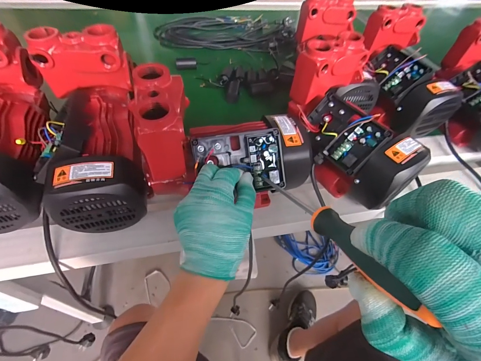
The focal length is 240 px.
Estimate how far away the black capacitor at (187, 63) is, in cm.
68.0
